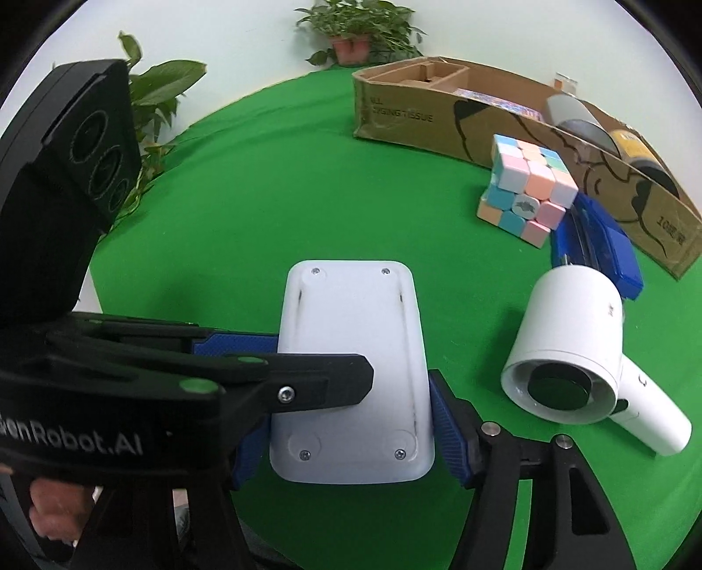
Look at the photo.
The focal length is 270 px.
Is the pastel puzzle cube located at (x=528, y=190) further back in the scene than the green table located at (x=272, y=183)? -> no
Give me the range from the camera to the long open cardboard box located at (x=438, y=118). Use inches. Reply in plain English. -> The long open cardboard box located at (x=438, y=118) sits 8.3 in from the camera.
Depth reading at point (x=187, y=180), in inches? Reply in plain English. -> The range from the camera to point (x=187, y=180) is 12.1 in.
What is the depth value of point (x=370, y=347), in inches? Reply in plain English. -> The distance between the lens and point (x=370, y=347) is 4.8 in.
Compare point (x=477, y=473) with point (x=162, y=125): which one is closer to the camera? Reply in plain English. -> From the camera's viewpoint, the closer of point (x=477, y=473) and point (x=162, y=125) is point (x=477, y=473).
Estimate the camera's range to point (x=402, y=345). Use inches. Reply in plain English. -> Point (x=402, y=345) sits 4.8 in from the camera.
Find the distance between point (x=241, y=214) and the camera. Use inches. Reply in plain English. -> Point (x=241, y=214) has a depth from the camera of 9.0 in.
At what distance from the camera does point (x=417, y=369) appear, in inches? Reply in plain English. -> The distance from the camera to point (x=417, y=369) is 4.6 in.
